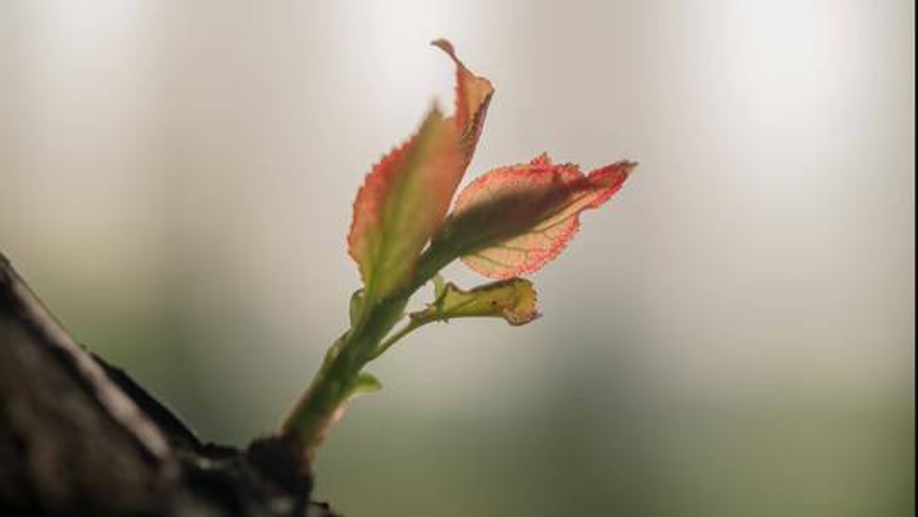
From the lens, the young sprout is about 19.1 centimetres away.
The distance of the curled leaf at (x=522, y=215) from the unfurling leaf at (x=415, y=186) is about 1.8 centimetres.
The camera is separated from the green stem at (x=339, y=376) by 18.6 centimetres.
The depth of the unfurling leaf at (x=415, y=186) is 18.1 centimetres.
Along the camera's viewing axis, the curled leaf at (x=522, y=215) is 19.4 centimetres out.
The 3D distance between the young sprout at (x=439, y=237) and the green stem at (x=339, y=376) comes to 1.9 centimetres.
